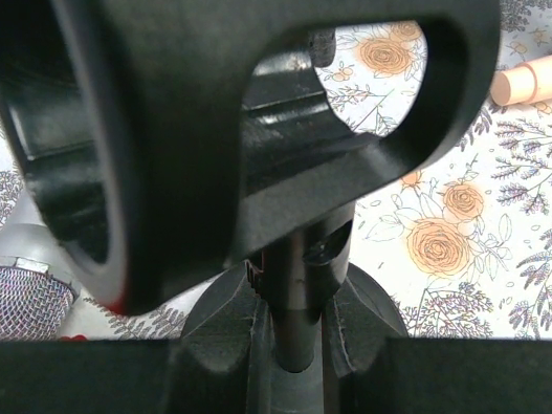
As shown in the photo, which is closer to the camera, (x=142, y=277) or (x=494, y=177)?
(x=142, y=277)

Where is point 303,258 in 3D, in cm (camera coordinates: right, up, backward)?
(0.6, -1.0, -9.1)

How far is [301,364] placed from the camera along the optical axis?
11.9cm

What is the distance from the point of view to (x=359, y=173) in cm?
7.0

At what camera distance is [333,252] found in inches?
3.65

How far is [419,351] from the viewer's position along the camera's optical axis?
0.03 meters

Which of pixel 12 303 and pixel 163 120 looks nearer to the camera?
pixel 163 120

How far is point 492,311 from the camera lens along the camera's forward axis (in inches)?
9.74

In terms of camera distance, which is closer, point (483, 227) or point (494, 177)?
point (483, 227)

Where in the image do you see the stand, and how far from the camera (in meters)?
(125, 111), 0.037 meters

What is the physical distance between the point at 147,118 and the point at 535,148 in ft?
1.11

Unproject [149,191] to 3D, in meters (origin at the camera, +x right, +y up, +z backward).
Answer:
(-0.011, 0.001, -0.041)

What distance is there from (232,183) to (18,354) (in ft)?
0.07

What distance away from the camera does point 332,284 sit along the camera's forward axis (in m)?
0.10

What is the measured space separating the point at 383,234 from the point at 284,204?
0.22 m

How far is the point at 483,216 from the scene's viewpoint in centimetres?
28.1

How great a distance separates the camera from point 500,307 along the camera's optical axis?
24.9 centimetres

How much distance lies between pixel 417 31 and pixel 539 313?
248mm
